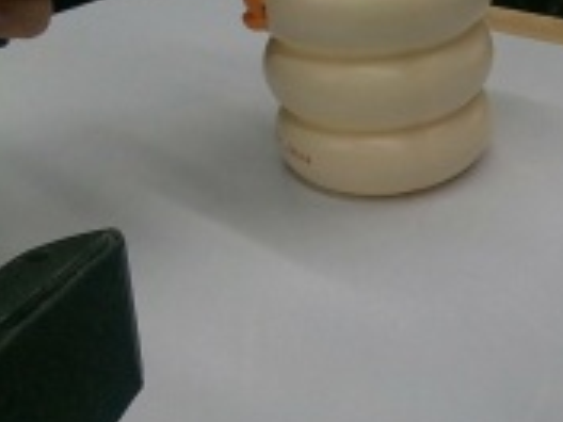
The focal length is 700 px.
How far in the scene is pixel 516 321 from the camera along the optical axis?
230 millimetres

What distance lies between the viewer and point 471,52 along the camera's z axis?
0.281 meters

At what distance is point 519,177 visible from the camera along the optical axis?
1.000ft

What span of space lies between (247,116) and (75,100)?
0.114 metres

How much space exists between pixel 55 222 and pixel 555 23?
0.389 meters

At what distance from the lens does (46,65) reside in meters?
0.503

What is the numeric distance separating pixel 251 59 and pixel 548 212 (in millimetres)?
251

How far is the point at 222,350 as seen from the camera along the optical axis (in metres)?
0.244

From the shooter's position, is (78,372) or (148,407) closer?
(78,372)

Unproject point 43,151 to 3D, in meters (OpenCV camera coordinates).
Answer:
(-0.121, -0.030, 0.394)

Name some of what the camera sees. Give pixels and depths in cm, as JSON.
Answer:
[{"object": "cup", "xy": [382, 52], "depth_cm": 26.7}]

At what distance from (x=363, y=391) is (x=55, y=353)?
156 mm

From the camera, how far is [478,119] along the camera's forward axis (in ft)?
0.984

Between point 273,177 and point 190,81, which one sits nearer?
point 273,177

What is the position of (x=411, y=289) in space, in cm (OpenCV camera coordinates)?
(4.9, 2.9, 25.5)

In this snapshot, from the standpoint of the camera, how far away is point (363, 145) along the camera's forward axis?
0.952 feet

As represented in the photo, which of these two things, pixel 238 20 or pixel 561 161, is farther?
pixel 238 20

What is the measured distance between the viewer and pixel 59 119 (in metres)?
0.425
